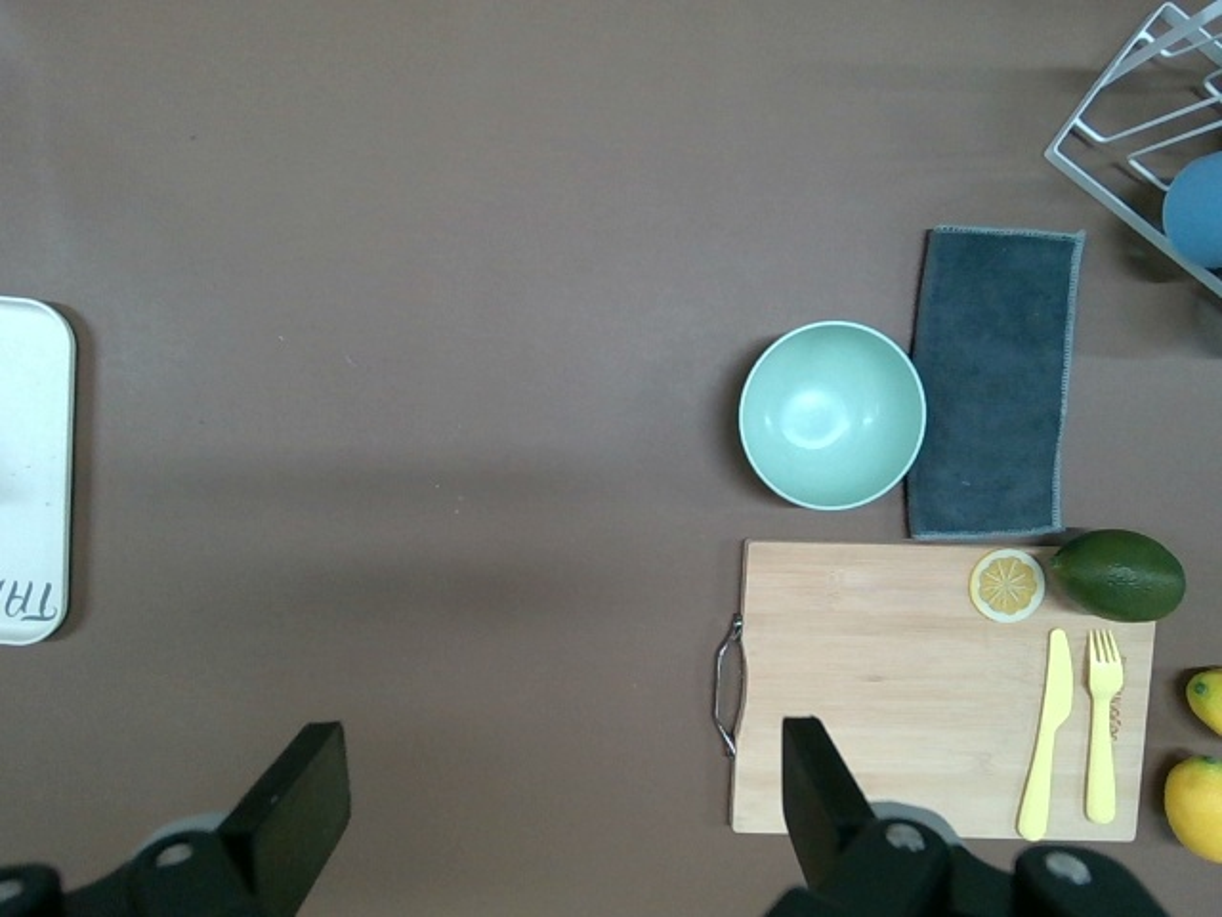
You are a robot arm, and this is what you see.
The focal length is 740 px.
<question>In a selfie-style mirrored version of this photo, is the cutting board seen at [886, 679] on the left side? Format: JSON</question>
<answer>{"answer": "yes"}</answer>
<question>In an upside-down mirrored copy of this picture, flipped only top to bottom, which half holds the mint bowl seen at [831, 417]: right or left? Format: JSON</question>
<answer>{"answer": "right"}</answer>
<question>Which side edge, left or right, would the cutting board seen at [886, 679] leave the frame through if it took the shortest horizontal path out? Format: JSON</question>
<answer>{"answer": "right"}</answer>
